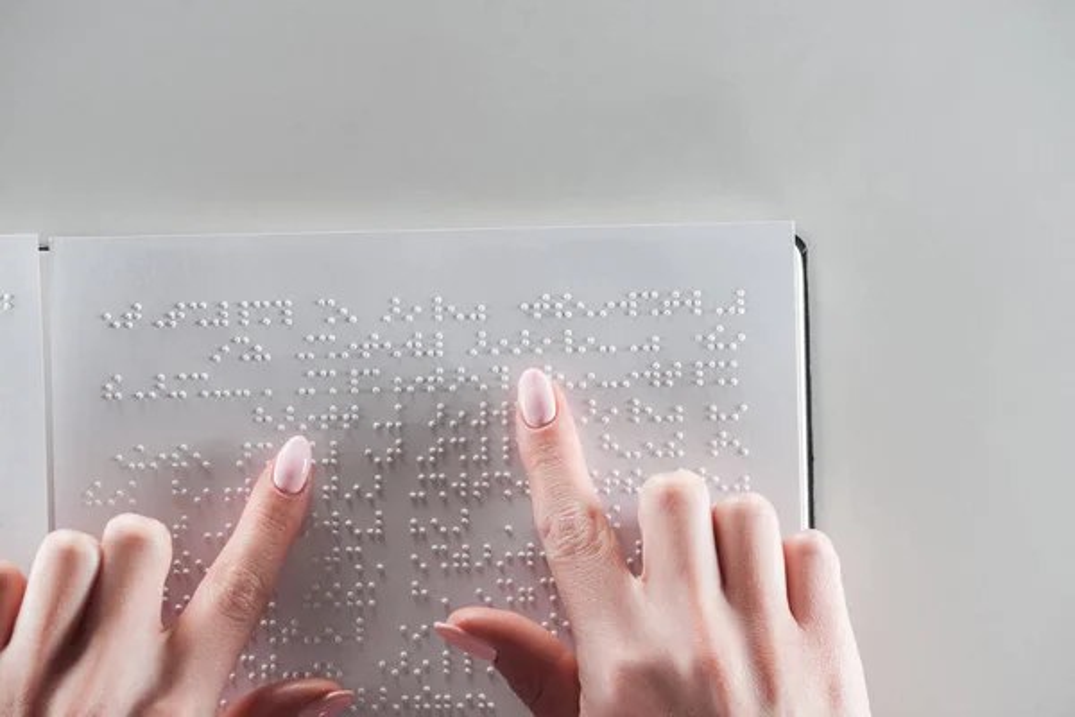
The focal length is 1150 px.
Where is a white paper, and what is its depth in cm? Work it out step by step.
Pixel: (436, 373)
Endpoints: (54, 443), (801, 373)
Size in pixels = √((801 - 54)² + (443 - 373)²) = 750 px
Real size ≈ 22.0 cm
Depth = focal length · real size / size in pixels = 1150 · 22.0 / 750 = 33.7 cm
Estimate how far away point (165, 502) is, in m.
0.336
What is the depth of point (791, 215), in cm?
34.3
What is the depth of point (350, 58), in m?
0.339
